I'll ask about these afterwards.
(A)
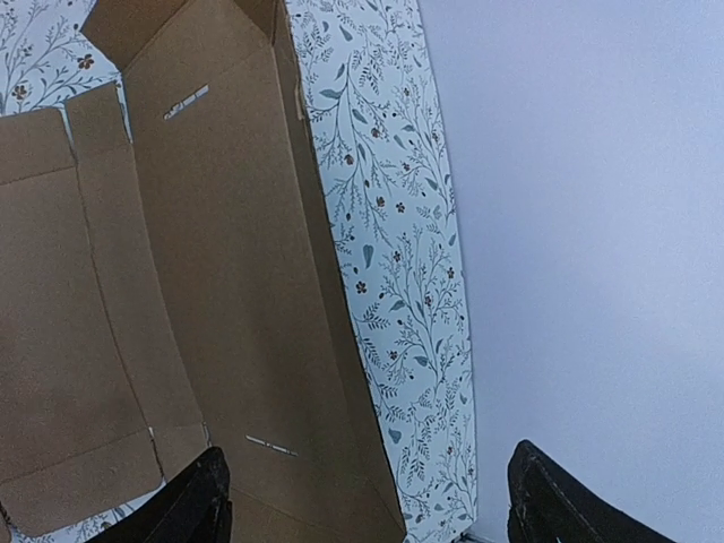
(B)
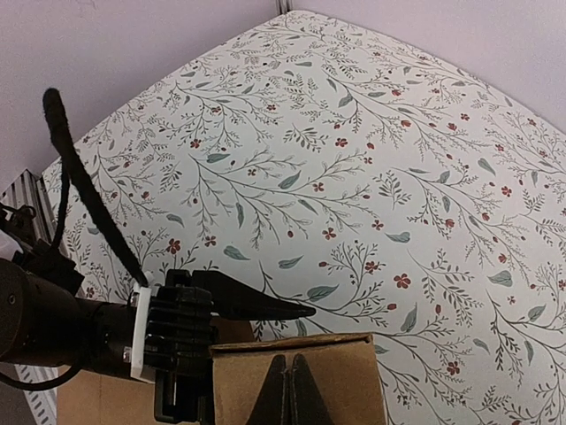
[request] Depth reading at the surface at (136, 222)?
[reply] 0.360 metres
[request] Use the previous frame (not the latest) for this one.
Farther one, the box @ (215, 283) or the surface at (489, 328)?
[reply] the surface at (489, 328)
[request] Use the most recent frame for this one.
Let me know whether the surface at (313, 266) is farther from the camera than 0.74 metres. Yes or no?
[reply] no
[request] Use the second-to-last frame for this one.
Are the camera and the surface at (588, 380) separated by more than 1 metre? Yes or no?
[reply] no
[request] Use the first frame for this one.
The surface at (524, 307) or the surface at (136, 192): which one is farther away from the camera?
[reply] the surface at (524, 307)
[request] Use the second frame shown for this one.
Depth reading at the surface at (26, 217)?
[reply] 0.381 metres
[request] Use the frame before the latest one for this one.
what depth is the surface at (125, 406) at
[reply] 0.295 metres
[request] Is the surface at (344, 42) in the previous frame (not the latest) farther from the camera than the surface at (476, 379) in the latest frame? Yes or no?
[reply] yes
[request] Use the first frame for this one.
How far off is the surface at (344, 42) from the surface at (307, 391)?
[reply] 0.518 metres
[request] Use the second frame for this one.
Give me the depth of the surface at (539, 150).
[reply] 0.350 metres
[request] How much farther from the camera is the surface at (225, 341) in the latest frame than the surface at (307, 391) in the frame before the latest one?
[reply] 0.038 metres
